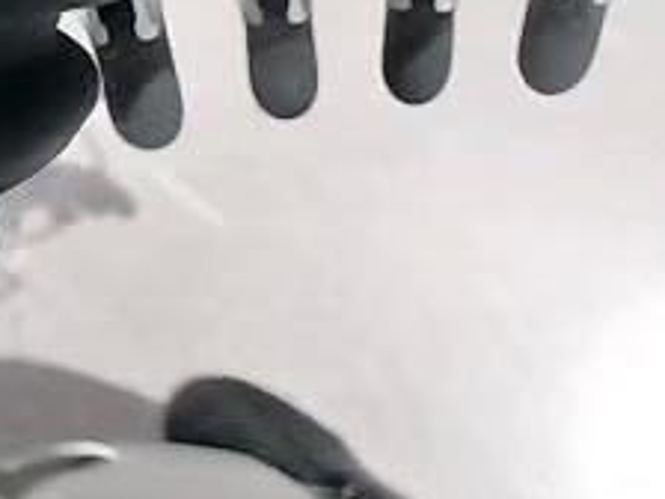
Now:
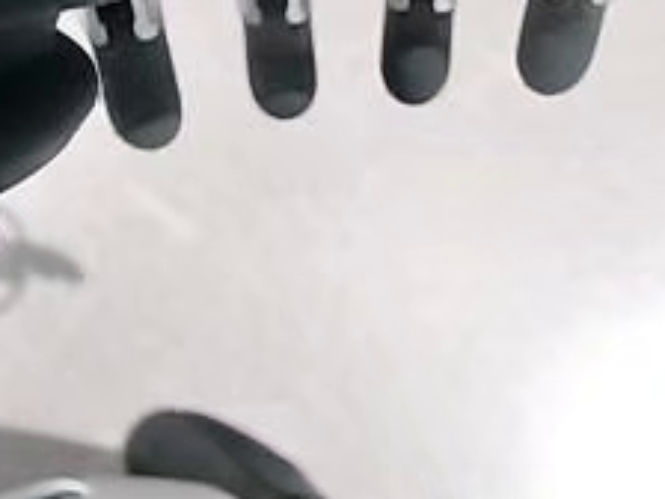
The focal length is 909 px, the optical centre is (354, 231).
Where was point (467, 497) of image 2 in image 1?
[519, 483]
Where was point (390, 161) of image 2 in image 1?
[458, 122]
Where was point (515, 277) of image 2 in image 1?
[585, 254]
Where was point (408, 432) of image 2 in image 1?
[460, 410]
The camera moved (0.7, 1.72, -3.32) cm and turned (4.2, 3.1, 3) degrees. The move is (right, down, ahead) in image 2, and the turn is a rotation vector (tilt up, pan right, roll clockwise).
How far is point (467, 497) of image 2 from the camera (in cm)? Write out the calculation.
In image 1: (519, 483)
Lens distortion: small
With the camera's turn undone = (519, 483) rotated by (-4.2, -3.1, -3) degrees = (487, 546)
Disparity in y = 546 - 497 = 49 px
Pixels from centre = 546 - 231 = 315 px
Depth = (focal length × move down - pixels from centre × move ahead) / disparity = (909 × 1.72 - 315 × (-3.32)) / 49 = (1563.48 - (-1045.8)) / 49 = 2609.28 / 49 = 53.3 cm
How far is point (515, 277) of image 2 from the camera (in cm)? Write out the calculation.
In image 1: (585, 254)
Lens distortion: small
With the camera's turn undone = (585, 254) rotated by (-4.2, -3.1, -3) degrees = (537, 309)
Disparity in y = 309 - 277 = 32 px
Pixels from centre = 309 - 231 = 78 px
Depth = (focal length × move down - pixels from centre × move ahead) / disparity = (909 × 1.72 - 78 × (-3.32)) / 32 = (1563.48 - (-258.96)) / 32 = 1822.44 / 32 = 57.0 cm
